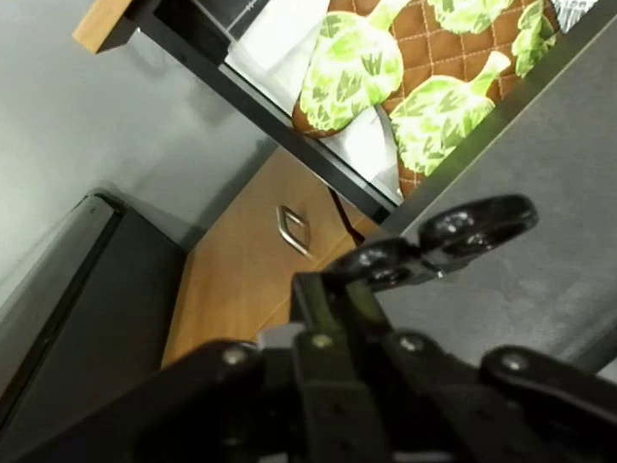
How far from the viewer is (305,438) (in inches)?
3.63

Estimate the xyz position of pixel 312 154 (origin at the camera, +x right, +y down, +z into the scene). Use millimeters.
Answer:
(2, -57, 468)

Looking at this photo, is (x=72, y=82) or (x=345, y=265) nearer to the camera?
(x=345, y=265)

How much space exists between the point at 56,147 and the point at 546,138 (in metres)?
1.05

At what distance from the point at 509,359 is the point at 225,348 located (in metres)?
0.06

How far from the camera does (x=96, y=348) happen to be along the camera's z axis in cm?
79.6

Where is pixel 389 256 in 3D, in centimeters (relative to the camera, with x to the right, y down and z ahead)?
(2.1, 0.7, 16.9)

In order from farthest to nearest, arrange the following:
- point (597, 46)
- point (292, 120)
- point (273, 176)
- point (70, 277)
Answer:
1. point (273, 176)
2. point (70, 277)
3. point (292, 120)
4. point (597, 46)

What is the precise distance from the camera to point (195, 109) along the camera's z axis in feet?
4.03

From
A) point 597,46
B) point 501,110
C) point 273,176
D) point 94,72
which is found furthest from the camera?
point 94,72

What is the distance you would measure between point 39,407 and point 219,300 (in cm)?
27.7

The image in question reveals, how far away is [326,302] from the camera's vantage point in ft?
0.49

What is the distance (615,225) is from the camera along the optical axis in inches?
17.10

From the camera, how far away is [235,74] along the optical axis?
49.9cm

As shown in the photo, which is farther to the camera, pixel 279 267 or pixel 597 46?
pixel 279 267

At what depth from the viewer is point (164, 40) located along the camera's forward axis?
0.43 meters

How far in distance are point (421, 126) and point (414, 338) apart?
0.35 meters

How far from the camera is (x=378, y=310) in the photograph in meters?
0.15

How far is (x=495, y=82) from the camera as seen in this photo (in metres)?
0.47

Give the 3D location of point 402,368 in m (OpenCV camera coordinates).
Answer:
(0.018, 0.026, 0.122)

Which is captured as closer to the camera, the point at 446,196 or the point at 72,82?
the point at 446,196

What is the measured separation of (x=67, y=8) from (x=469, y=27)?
3.063 feet

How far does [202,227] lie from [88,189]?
0.25 m
